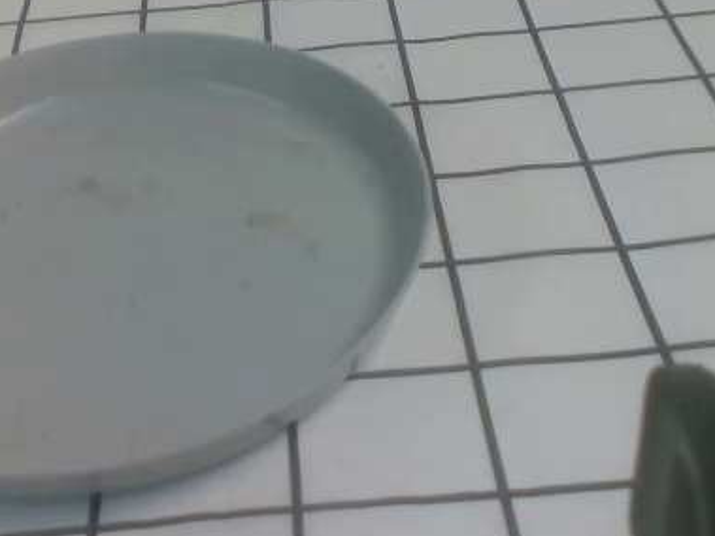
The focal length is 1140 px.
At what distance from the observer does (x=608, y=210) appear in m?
0.34

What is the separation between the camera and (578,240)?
0.33m

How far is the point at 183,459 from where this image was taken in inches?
10.42

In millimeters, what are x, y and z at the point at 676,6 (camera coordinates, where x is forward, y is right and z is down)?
(417, 114, -94)

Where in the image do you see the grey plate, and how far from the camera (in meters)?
(100, 255), 0.333 meters

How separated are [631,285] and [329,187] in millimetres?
94

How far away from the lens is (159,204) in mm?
349

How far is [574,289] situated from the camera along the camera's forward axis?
315mm

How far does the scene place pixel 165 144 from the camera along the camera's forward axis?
370mm

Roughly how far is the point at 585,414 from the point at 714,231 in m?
0.08

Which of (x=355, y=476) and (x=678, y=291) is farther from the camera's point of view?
(x=678, y=291)

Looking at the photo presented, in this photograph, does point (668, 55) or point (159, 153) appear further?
point (668, 55)

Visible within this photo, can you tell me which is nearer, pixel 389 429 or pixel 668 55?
pixel 389 429

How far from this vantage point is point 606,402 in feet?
0.94

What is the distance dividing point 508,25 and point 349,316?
0.516 ft

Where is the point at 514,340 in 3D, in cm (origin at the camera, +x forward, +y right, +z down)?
(30.2, 4.1, 1.9)

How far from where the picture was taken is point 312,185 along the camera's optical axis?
350mm

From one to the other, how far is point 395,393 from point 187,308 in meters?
0.07
